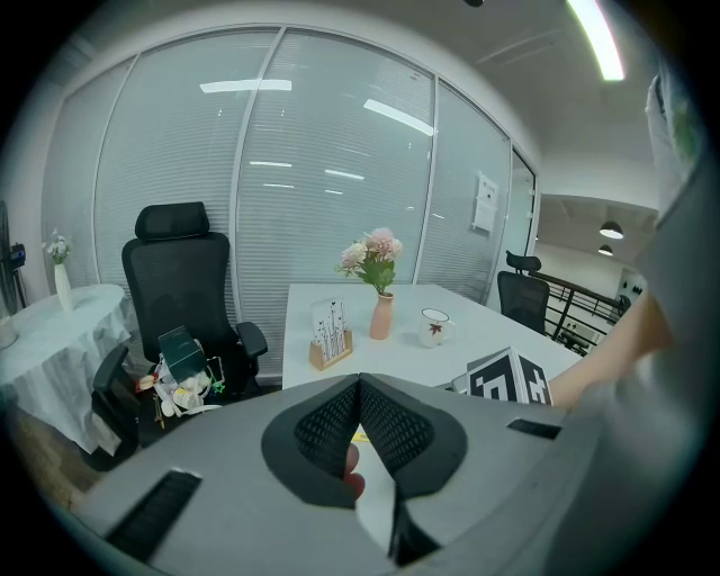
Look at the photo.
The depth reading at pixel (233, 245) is 71.9 cm.
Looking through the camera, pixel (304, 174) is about 73.6 cm away.
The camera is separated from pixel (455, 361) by 39.8 cm.
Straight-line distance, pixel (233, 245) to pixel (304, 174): 49.9 cm.
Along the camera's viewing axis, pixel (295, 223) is 80.0 cm out.
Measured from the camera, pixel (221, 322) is 68.7 cm away.
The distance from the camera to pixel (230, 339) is 73.0 cm.
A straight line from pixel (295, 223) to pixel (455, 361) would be 87.9 cm long.
